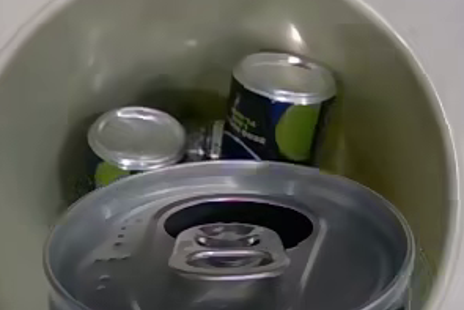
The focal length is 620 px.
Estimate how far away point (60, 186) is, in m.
0.34
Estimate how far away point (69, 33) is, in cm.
28.4
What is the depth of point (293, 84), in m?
0.30
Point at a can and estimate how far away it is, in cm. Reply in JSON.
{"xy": [268, 106], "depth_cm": 29.5}
